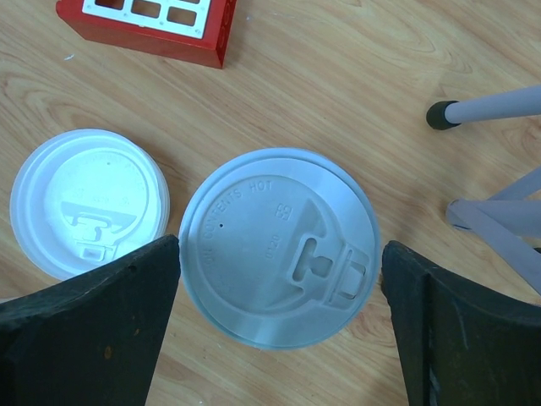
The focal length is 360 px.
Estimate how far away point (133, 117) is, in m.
0.248
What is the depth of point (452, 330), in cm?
8.2
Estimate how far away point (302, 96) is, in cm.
25.7
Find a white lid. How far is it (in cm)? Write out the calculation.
Location: (279, 236)
Edges: (280, 149), (280, 348)
Size in pixels = 348 - 149 = 199 px
Actual size ≈ 8.3 cm
Distance = focal length · actual size / size in pixels = 360 · 8.3 / 199 = 15.0 cm
